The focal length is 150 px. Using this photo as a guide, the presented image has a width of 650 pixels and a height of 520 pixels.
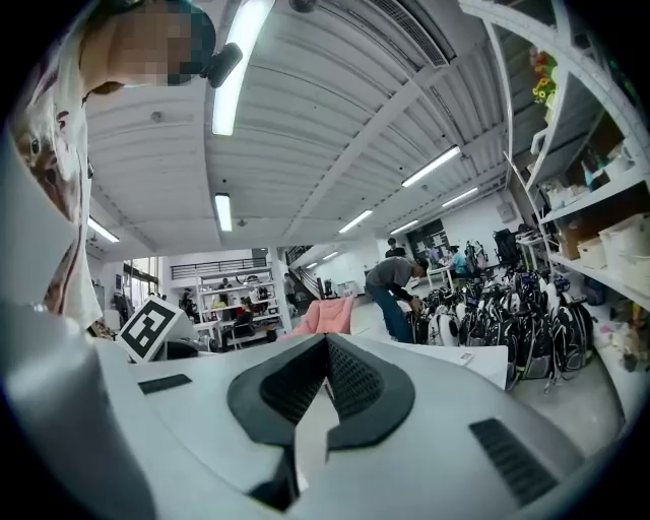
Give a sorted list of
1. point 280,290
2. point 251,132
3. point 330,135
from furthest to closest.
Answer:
point 280,290, point 330,135, point 251,132

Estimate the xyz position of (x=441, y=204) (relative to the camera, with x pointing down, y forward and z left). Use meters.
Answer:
(-1.773, 4.155, -3.695)

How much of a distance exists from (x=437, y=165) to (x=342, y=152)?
1.65 meters

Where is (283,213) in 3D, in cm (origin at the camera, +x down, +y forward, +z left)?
(-109.6, 354.1, 105.7)

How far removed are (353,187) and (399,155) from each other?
1.13 metres

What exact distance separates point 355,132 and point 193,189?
262.0 centimetres

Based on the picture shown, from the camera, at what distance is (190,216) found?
2435 millimetres

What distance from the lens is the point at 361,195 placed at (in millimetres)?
3494

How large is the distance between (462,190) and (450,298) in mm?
4276

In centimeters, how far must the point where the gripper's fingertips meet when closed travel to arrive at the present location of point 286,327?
442.6

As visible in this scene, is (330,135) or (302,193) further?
(302,193)

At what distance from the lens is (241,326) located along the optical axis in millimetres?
2597

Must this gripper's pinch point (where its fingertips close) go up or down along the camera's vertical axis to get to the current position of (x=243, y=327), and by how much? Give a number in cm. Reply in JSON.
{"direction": "down", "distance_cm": 128.4}

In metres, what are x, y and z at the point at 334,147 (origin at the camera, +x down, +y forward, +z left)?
(-1.655, 1.979, -0.104)

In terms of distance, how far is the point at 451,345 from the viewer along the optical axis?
3.621 ft

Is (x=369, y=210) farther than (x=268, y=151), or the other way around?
(x=369, y=210)

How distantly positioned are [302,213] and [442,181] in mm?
3853

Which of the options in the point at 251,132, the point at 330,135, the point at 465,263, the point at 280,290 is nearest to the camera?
the point at 251,132

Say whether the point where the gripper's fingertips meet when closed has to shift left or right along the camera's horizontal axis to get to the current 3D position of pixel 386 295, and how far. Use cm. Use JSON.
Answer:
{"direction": "right", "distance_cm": 66.3}

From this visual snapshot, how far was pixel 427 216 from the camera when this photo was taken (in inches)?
189.62

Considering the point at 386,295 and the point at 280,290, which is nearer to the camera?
the point at 386,295

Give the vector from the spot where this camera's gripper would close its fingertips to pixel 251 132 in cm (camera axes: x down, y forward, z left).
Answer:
(-156.6, 129.9, 90.3)

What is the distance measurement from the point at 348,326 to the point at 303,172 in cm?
241.0

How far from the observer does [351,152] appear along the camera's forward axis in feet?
6.53

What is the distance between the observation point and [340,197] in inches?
134.80

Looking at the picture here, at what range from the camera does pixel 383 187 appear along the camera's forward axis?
3299mm

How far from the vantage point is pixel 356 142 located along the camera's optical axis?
1851 mm
